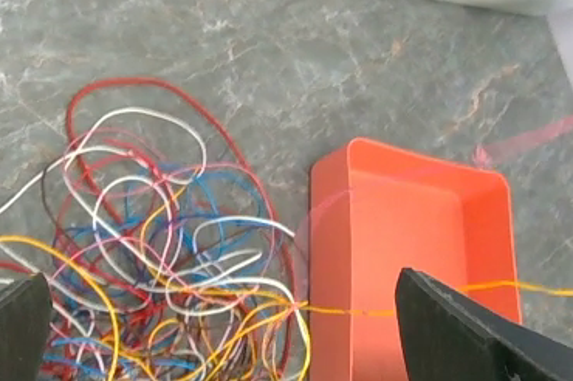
With respect to the fingers, the orange tray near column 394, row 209 is located on the right.
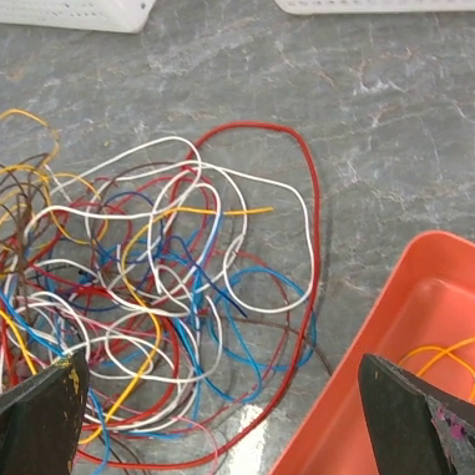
With respect to the fingers, the white basket near column 100, row 21 is located on the left.
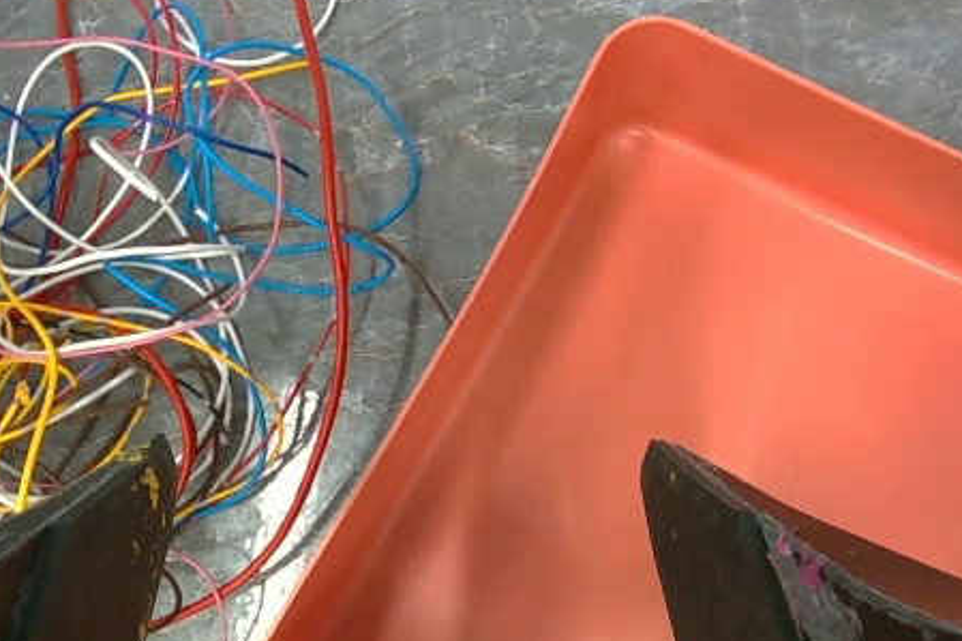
With respect to the fingers, the orange tray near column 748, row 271 is located on the right.
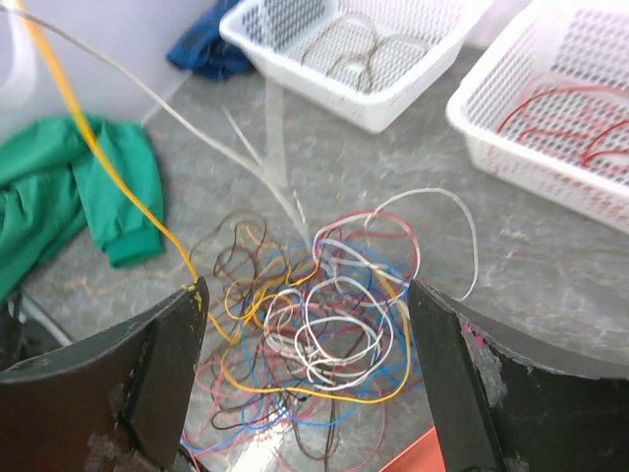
With respect to the fingers, the orange tray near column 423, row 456 is located on the right.
